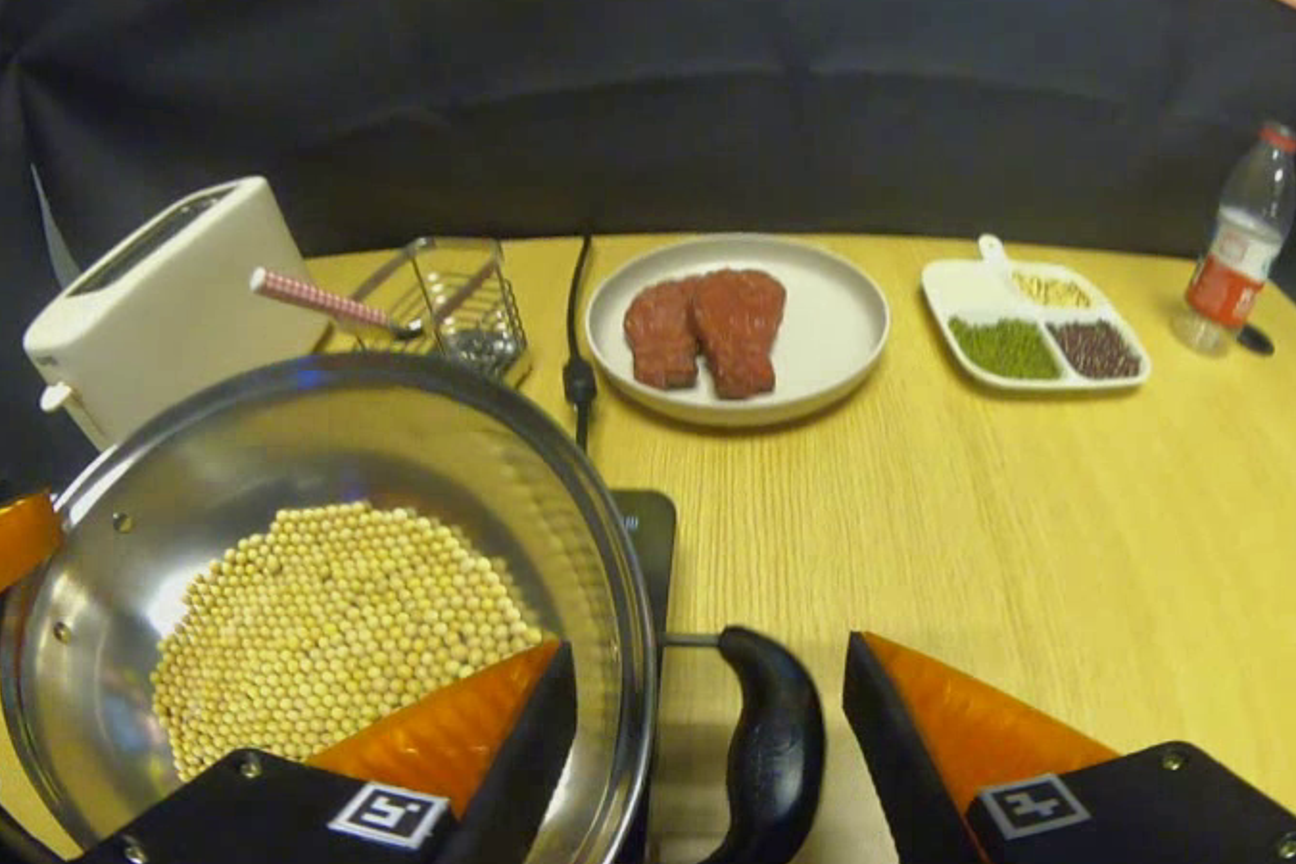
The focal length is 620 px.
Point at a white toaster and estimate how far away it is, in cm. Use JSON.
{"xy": [181, 306], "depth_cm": 27.2}
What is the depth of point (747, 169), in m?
0.511
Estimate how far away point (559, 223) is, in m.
0.559
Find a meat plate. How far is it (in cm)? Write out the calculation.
Pixel: (838, 315)
Opposite edges: (582, 331), (888, 331)
Apparent size = 888 - 582 = 306 px
Actual size ~ 20.9 cm
Distance = focal length * actual size / apparent size = 620 * 20.9 / 306 = 42.3 cm
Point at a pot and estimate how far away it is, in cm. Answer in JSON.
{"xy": [352, 427], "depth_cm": 23.8}
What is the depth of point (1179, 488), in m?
0.295
